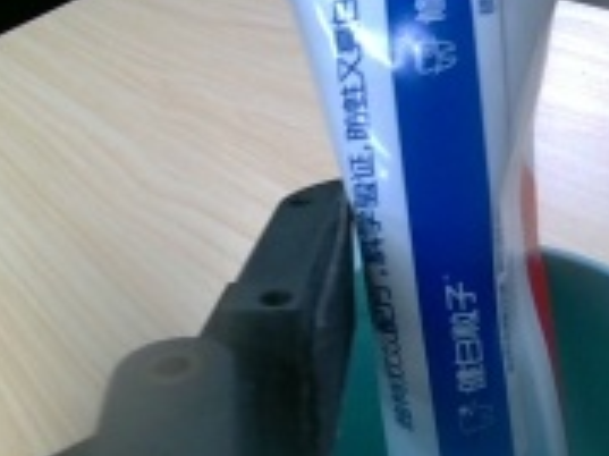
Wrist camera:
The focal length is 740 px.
tube pixel = <443, 127>
